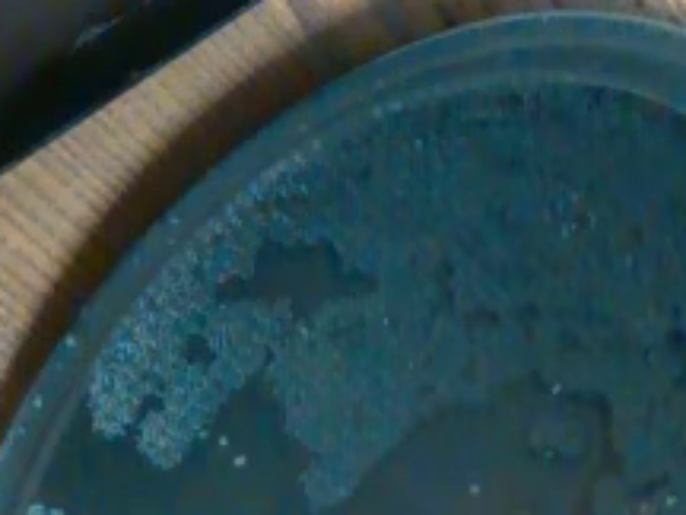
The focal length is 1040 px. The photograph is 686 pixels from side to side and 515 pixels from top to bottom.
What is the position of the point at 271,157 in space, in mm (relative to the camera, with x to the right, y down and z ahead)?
(-19, -25, 258)

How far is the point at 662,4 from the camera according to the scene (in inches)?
13.05

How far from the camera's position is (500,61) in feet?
0.95

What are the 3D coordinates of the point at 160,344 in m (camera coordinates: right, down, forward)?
(-0.047, 0.022, 0.257)

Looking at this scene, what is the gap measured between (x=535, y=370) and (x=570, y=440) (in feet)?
0.09

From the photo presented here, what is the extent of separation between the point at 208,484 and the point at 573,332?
126mm

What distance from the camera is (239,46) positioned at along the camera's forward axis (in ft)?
0.85

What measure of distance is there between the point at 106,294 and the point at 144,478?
5.6 cm

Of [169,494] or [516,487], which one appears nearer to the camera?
[169,494]

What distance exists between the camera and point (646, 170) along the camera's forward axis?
1.094 ft

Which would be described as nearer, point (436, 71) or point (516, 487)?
point (436, 71)

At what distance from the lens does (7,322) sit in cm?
24.0

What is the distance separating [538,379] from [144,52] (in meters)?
0.16

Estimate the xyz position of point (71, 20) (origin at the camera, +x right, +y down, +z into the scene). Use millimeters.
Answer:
(-64, -55, 233)

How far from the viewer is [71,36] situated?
0.23m

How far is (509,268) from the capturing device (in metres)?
0.31

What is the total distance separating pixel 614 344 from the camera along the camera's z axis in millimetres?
339

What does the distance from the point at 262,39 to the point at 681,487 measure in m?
0.21

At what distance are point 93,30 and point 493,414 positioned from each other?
16.5cm

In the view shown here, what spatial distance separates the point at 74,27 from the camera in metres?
0.23
